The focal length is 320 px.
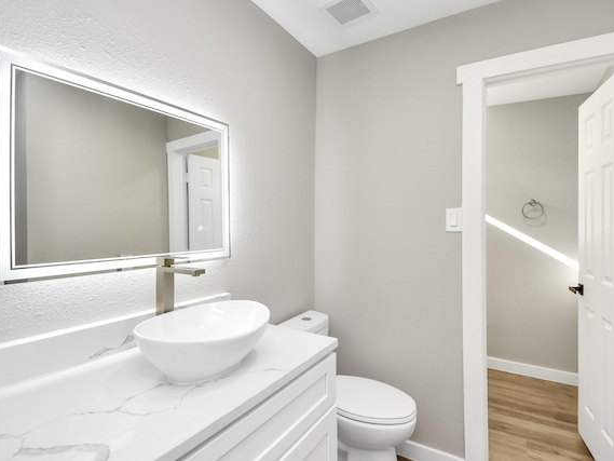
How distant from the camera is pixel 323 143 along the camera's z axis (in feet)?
6.78

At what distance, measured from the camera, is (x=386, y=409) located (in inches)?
57.1

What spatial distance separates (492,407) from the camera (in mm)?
2308

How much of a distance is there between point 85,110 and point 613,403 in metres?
2.49

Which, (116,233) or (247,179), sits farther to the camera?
(247,179)

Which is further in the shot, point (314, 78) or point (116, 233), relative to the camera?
point (314, 78)

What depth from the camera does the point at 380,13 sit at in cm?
165

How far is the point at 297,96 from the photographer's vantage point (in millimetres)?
1914

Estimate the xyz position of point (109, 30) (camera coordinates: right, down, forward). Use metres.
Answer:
(-0.62, -0.63, 1.02)

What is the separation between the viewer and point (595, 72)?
226 cm

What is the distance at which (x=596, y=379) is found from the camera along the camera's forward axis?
5.60 feet

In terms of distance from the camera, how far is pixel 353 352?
1970 mm

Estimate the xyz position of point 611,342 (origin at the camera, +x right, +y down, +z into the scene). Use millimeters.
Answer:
(1463, 540, 1547)

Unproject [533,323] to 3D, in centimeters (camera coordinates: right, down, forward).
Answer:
(194, 79, 276)

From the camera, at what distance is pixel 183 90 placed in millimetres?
1259

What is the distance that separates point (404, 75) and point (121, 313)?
177 centimetres

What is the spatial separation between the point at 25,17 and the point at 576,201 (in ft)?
11.3

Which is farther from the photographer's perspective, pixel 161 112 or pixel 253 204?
pixel 253 204

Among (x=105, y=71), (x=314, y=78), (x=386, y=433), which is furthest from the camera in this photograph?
(x=314, y=78)

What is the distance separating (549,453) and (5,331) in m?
2.54

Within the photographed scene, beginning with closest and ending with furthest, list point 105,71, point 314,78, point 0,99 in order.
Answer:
point 0,99
point 105,71
point 314,78

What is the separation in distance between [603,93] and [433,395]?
180 cm

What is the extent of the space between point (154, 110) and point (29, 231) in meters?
0.56
